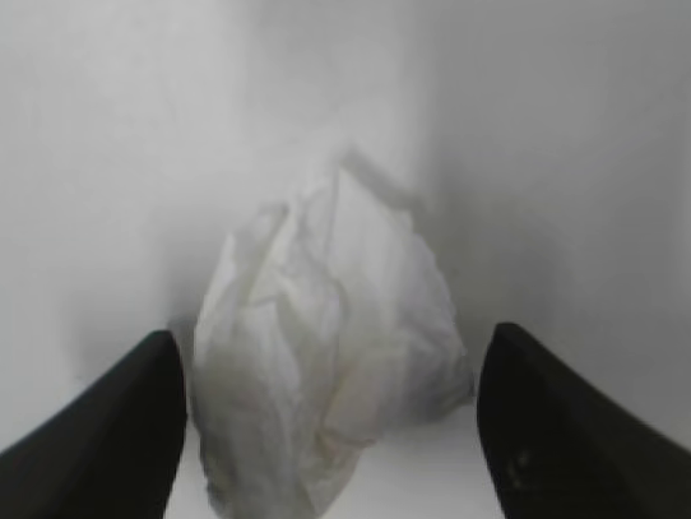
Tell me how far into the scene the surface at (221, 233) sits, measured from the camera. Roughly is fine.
12 cm.
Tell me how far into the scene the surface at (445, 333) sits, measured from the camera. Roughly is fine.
12 cm.
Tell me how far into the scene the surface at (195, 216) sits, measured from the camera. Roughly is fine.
11 cm.
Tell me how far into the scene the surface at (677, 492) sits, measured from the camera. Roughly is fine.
7 cm.
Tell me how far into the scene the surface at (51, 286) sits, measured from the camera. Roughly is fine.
12 cm.
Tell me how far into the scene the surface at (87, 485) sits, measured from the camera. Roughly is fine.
8 cm.
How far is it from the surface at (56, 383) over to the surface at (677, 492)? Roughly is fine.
11 cm.
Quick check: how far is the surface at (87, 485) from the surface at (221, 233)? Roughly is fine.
5 cm.
